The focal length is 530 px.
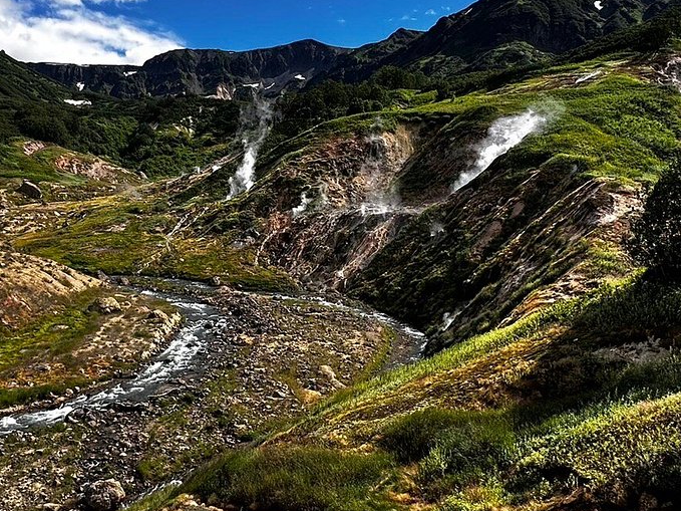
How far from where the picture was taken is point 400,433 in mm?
20811

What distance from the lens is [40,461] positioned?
89.8 feet

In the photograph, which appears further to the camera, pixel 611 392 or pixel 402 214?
pixel 402 214

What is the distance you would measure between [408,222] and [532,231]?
80.3ft

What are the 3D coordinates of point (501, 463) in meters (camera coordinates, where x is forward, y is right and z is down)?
(17.28, 4.80, 6.41)

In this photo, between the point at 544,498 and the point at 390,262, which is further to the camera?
the point at 390,262

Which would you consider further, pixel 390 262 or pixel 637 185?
pixel 390 262

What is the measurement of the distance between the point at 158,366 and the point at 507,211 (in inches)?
1599

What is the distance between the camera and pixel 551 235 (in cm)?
4945

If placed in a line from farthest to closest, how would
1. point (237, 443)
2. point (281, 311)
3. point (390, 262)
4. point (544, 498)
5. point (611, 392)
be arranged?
1. point (390, 262)
2. point (281, 311)
3. point (237, 443)
4. point (611, 392)
5. point (544, 498)

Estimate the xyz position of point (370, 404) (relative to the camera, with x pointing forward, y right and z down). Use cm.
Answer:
(2609, 126, 721)

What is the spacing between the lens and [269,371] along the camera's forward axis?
42.8m

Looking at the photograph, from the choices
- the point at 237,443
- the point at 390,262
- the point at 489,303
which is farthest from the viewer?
the point at 390,262

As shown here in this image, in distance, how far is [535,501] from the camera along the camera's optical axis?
48.5ft

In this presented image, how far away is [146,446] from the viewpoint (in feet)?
99.3

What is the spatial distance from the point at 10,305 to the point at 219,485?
39845 millimetres

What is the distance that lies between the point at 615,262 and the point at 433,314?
2176 centimetres

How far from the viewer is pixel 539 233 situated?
170ft

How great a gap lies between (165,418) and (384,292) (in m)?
37.0

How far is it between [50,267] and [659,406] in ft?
197

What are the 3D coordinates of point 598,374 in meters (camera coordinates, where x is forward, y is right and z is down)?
(21.40, 9.32, 4.45)

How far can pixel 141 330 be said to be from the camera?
49.0 metres

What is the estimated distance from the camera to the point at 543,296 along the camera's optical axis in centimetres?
3665
